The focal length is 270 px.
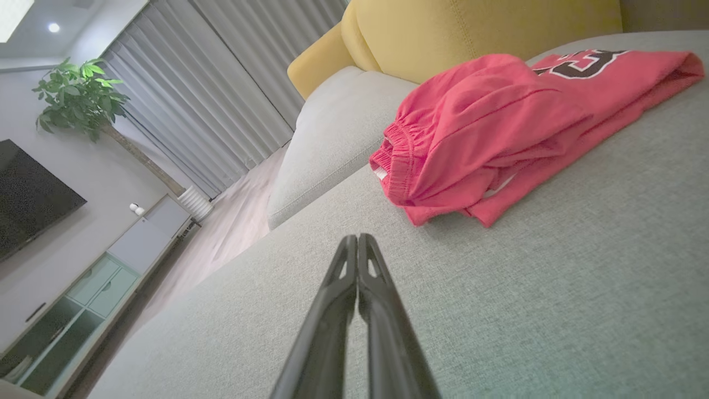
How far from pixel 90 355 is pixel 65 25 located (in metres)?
3.473

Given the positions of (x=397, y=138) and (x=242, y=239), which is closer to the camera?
(x=397, y=138)

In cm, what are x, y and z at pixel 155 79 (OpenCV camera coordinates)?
(-242.2, -173.0, 324.0)

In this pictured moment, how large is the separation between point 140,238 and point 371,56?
93.83 inches

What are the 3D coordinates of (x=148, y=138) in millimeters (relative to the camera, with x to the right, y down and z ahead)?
(-2733, -1097, 3552)

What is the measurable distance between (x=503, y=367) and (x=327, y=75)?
2.919 metres

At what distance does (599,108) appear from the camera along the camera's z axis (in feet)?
0.655

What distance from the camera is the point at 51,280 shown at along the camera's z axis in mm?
1887

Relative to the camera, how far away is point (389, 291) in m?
0.074

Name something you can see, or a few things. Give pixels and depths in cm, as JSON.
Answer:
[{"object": "garment", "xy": [499, 128], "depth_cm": 18.7}, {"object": "plant", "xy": [77, 96], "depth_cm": 249.3}]

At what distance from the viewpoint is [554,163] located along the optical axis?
0.654 feet

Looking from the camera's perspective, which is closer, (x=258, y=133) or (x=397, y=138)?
(x=397, y=138)

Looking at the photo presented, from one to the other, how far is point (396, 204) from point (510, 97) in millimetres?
113

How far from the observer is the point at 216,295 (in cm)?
40.5

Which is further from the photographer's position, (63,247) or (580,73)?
(63,247)

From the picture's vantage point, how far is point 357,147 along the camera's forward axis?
645mm

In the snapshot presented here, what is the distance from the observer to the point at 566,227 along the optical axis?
0.171 meters

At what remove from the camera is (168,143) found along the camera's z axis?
363.2cm
